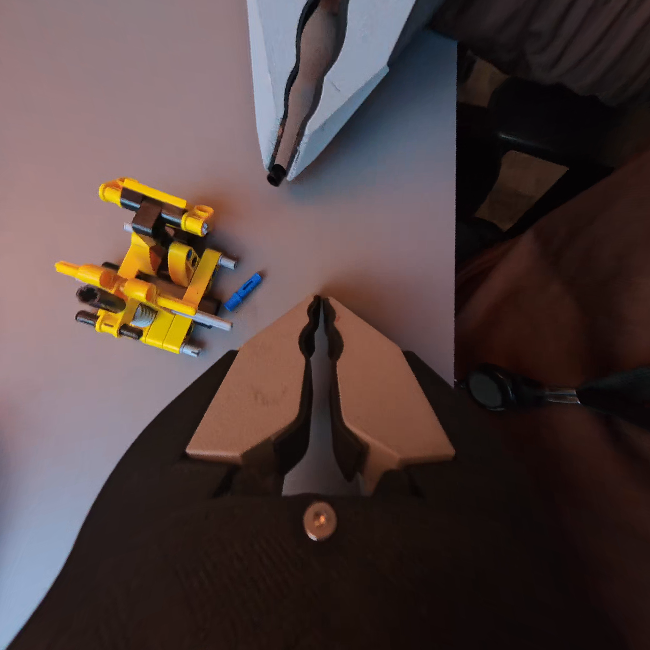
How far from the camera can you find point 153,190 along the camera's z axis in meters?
0.11

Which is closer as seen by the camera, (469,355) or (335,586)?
(335,586)

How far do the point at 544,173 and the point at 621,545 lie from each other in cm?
134.5

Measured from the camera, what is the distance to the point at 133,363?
13.5cm

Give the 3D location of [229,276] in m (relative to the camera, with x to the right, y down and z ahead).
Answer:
(-0.051, -0.026, 0.150)

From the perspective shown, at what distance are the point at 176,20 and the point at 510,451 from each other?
34.1 cm

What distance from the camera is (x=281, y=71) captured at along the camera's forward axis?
0.385 feet

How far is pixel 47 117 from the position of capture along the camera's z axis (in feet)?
0.48

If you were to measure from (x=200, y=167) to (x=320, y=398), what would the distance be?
0.468ft

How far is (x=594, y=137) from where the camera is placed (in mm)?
265

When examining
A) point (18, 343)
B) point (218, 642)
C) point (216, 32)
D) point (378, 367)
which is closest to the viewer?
point (218, 642)

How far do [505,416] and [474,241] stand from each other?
0.655ft

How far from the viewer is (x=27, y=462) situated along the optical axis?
0.12 metres

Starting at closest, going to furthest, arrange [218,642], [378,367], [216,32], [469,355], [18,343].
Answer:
1. [218,642]
2. [378,367]
3. [18,343]
4. [216,32]
5. [469,355]

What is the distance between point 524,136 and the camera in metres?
0.26

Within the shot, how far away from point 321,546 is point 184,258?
120mm

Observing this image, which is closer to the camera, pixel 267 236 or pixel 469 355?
pixel 267 236

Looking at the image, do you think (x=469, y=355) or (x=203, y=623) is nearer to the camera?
(x=203, y=623)

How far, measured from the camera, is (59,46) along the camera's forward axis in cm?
15.2

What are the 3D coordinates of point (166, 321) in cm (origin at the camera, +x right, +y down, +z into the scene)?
(-7.6, -0.2, 13.3)

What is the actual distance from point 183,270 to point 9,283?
0.274 feet

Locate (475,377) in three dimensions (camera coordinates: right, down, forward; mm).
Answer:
(105, 37, 198)

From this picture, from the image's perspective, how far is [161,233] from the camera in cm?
11.5
